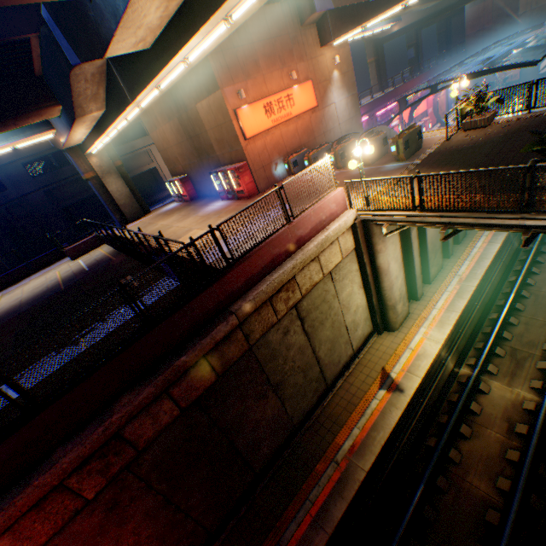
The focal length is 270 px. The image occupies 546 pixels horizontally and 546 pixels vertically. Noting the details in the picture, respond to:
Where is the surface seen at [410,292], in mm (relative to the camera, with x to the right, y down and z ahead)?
(6932, 966, 13734)

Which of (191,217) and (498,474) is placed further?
(191,217)

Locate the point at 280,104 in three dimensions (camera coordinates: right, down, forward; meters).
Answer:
(0.45, -10.38, 16.81)

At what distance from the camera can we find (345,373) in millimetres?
11719

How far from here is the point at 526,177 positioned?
7172 mm

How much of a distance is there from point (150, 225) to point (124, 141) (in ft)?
64.4

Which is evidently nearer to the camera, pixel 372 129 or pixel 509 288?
pixel 509 288

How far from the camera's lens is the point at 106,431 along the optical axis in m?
5.72

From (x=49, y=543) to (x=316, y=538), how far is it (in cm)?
658

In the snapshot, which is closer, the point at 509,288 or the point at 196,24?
the point at 196,24

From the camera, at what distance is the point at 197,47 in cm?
752

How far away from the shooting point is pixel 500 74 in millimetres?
41031

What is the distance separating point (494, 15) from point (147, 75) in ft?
181

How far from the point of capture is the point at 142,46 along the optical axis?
7.84m

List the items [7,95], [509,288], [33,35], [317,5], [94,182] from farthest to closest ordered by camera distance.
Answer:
1. [94,182]
2. [317,5]
3. [509,288]
4. [7,95]
5. [33,35]

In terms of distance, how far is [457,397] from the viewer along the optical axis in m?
10.5

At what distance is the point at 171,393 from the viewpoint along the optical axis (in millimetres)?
6711

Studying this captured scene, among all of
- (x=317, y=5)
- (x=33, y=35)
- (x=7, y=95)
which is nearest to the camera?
(x=33, y=35)

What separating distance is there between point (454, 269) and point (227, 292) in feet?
43.4

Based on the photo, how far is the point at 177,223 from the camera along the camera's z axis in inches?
733

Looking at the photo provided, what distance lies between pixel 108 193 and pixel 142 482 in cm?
2353

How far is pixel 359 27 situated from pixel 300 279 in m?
17.2

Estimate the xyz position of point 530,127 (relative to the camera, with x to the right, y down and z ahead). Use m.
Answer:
(10.19, -5.77, 10.82)
